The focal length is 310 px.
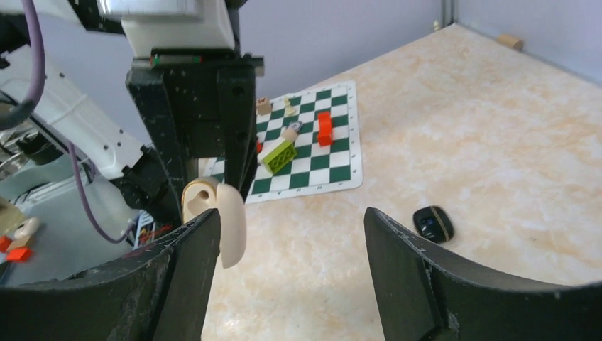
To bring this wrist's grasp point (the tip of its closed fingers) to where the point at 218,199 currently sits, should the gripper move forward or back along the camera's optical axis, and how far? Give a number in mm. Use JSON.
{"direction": "forward", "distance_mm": 41}

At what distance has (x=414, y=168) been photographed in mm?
492

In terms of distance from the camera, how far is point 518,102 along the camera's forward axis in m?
0.517

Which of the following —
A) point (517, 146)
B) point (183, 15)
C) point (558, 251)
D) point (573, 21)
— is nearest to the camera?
point (183, 15)

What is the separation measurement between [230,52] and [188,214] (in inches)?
4.08

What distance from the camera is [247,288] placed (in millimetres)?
442

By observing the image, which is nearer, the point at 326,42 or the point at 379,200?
the point at 379,200

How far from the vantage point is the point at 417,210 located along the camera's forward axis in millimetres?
441

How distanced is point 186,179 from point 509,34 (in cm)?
75.4

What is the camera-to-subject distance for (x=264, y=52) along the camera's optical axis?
2.466 feet

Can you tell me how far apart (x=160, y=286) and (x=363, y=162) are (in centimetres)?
48.2

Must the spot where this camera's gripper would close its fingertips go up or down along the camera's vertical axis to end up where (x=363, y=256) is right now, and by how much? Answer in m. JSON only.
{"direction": "down", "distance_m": 0.094}

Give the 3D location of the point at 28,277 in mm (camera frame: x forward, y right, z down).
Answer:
(606, -545, 209)

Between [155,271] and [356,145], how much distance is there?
51.8cm

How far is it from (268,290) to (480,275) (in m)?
0.393

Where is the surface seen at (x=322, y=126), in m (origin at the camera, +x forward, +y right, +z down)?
(0.608, 0.042, -0.090)

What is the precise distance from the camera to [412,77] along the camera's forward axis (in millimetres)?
659

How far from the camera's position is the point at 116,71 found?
689mm

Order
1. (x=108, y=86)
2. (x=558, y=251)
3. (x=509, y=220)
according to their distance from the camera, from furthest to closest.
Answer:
1. (x=108, y=86)
2. (x=509, y=220)
3. (x=558, y=251)

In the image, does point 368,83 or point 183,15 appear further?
point 368,83

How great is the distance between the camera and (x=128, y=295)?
66 mm

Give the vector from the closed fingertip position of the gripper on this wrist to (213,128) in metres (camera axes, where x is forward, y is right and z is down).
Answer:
(0.073, -0.060, -0.053)

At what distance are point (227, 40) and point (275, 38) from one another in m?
0.610

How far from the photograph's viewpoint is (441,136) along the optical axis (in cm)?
52.1

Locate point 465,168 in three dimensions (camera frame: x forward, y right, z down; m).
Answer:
(0.463, 0.249, -0.007)

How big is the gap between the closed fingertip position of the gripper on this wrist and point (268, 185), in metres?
0.426

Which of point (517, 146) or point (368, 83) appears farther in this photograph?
point (368, 83)
